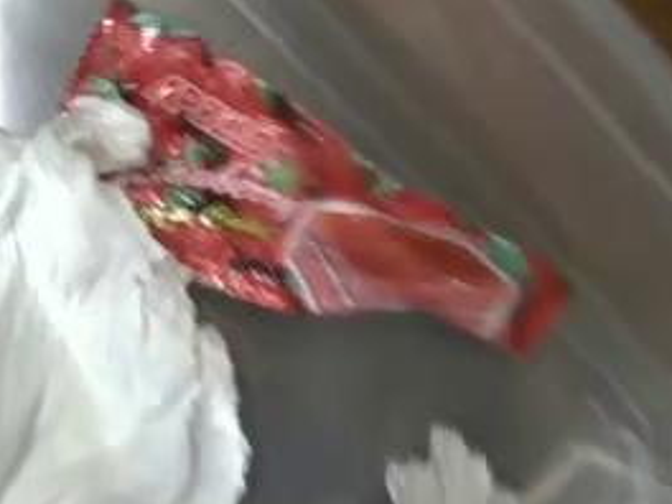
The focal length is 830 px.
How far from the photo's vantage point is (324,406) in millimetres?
227

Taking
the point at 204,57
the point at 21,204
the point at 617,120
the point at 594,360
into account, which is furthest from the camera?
the point at 594,360

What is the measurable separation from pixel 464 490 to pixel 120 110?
129mm

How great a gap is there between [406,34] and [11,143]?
95 mm

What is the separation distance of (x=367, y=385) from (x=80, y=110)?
0.341ft

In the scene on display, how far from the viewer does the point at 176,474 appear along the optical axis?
204 millimetres

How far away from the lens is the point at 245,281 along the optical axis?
0.21m

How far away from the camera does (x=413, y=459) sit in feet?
0.75

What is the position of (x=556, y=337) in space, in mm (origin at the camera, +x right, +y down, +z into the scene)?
(65, 25, 242)

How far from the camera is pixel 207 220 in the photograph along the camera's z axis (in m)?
0.21

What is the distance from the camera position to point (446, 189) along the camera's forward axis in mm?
222

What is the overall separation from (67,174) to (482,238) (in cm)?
10.3

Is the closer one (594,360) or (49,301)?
(49,301)

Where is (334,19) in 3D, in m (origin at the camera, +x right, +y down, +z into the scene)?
(0.000, -0.058, 0.216)

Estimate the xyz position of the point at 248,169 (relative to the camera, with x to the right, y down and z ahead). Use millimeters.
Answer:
(-22, -21, 213)

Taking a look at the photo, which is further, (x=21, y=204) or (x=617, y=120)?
(x=21, y=204)

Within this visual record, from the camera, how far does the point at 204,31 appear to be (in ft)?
0.72

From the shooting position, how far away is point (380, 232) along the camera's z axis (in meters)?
0.21

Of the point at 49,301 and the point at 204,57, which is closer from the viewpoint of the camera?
the point at 49,301

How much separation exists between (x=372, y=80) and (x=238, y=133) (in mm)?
37

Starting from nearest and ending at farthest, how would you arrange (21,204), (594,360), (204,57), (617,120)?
(617,120), (21,204), (204,57), (594,360)

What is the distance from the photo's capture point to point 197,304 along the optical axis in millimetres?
215

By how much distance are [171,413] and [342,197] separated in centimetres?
7.0
